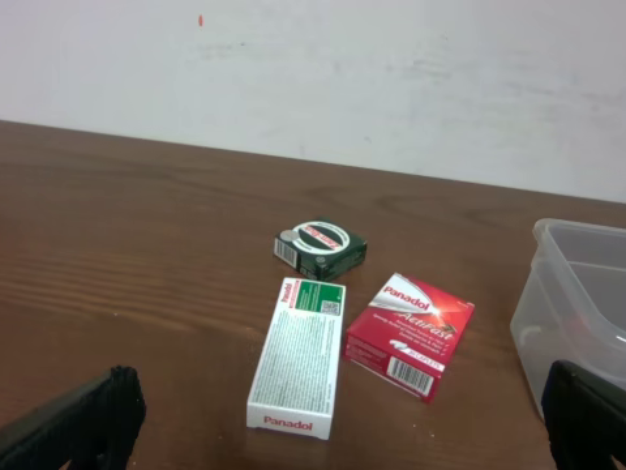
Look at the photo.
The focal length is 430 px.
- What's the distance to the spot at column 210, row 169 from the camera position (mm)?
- Somewhere near 557 millimetres.
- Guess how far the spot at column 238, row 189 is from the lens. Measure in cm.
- That's 51.6 centimetres.
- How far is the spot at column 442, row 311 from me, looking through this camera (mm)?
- The depth is 319 millimetres.
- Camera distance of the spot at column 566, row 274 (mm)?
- It's 254 millimetres away.
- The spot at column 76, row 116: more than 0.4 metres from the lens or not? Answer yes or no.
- yes
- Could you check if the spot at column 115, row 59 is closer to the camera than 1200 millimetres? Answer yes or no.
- yes
